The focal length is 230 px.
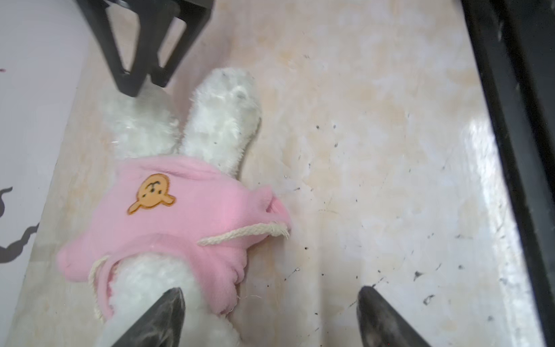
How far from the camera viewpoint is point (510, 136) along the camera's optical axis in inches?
6.21

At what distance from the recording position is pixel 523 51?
0.541 feet

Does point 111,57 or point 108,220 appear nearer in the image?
point 111,57

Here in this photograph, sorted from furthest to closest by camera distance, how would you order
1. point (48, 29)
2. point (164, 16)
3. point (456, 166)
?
1. point (48, 29)
2. point (456, 166)
3. point (164, 16)

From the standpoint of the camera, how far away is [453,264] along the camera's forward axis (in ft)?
0.505

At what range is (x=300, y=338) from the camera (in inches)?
7.15

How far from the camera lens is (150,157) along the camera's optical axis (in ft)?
0.653

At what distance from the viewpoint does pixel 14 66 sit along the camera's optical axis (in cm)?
46.3

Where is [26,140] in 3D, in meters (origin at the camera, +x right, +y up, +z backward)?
(-0.549, 0.067, -0.465)

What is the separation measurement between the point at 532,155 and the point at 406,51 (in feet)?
0.370

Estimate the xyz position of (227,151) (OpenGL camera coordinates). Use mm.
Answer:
(-47, 20, -208)

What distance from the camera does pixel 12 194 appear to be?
440 mm

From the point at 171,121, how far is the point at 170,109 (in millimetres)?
13

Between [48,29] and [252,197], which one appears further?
[48,29]

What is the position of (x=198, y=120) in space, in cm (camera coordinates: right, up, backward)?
(-7.3, 4.5, -20.2)

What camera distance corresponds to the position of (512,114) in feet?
0.525

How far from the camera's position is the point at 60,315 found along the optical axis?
0.330 m

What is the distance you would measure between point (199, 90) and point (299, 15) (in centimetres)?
15.0

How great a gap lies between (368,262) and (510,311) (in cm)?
7.8

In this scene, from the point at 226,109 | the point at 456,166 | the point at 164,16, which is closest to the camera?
the point at 164,16

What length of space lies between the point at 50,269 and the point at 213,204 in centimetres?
42.5

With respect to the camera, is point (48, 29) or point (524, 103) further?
point (48, 29)

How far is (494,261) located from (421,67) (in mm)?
143
